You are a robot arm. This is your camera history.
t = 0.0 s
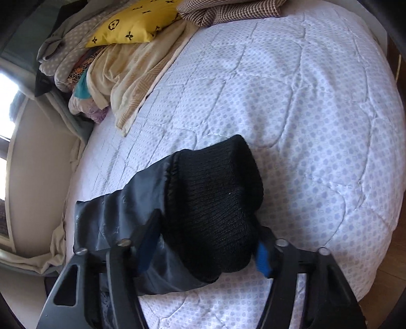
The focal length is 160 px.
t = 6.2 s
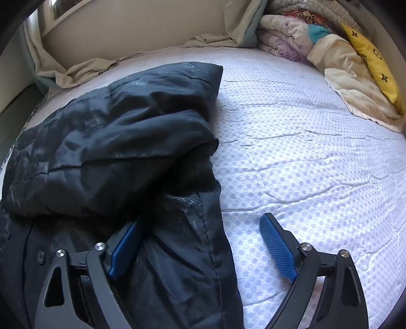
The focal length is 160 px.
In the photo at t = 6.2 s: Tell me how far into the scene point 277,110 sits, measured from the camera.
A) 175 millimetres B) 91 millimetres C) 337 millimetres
A

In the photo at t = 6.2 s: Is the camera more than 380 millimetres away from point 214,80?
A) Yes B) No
B

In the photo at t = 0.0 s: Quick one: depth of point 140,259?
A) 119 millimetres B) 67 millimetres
B

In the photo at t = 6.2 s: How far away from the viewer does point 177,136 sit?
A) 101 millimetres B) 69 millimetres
A

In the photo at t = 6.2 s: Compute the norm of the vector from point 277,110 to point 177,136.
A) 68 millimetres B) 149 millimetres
B

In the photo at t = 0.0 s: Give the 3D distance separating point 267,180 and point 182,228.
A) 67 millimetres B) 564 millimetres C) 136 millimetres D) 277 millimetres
A

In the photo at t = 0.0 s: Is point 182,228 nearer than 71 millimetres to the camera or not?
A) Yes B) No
B

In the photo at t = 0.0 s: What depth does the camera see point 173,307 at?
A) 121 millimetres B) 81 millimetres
A

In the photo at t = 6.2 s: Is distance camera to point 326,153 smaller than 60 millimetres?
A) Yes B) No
B

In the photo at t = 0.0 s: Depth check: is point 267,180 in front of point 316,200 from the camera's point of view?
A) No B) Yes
A

